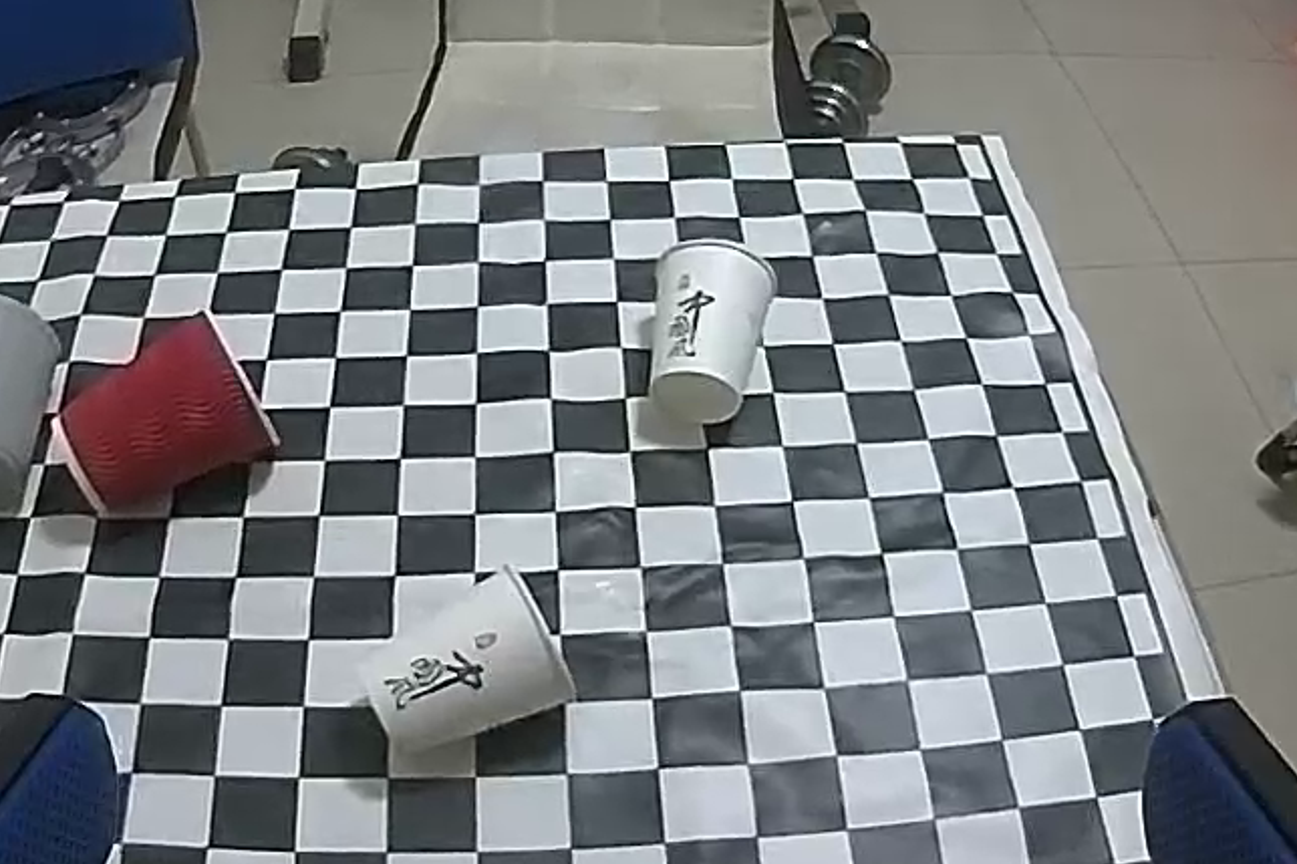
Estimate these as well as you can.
In a horizontally flipped copy of this photo, which side would the white cup at (486, 661) be on compared with the red cup at (172, 415), right or left?
left
If a push sent the white cup at (486, 661) sliding away from the red cup at (172, 415), which direction would it head from the camera's viewpoint, right or left?
right
